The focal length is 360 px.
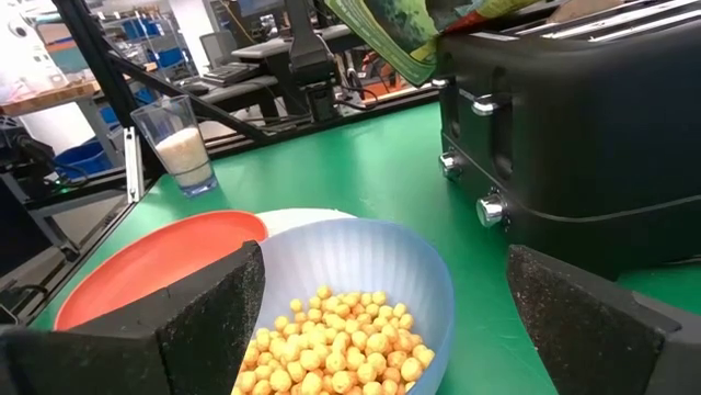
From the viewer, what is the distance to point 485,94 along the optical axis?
27.4cm

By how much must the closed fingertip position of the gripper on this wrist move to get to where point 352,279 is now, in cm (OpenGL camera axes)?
(-0.9, -4.5, -17.2)

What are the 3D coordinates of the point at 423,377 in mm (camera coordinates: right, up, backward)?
(33, -80, -157)

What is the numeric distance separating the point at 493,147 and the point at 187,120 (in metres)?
0.474

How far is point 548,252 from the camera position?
0.835 feet

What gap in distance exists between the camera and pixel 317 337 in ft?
0.742

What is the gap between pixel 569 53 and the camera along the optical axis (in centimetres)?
19.8

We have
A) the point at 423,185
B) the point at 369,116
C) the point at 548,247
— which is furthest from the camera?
the point at 369,116

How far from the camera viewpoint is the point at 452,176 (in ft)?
1.293

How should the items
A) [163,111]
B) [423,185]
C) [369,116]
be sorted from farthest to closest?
[369,116] → [163,111] → [423,185]

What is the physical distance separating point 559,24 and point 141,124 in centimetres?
56.7

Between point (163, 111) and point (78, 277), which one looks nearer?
point (78, 277)

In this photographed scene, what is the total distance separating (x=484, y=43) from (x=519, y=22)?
0.132 metres

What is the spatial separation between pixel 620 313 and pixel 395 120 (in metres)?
0.652

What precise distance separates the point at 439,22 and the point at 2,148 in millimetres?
825

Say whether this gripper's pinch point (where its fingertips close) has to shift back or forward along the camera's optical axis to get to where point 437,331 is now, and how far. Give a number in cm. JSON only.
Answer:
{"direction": "forward", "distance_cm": 9.5}

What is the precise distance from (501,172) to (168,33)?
3.975 meters

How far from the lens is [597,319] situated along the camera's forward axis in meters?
0.071

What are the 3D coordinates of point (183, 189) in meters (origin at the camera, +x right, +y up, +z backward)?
(-0.276, 0.017, -0.584)

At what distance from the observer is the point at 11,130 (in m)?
0.674

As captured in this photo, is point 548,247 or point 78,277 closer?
point 548,247

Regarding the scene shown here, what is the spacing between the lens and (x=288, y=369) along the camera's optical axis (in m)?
0.207

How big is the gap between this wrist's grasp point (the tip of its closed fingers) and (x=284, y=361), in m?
0.145

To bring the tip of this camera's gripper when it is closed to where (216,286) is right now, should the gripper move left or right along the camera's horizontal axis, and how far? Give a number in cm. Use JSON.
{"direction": "left", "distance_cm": 3.9}

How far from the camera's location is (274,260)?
0.274 meters

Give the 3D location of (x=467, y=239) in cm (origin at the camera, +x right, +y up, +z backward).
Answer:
(11.0, -3.7, -33.0)
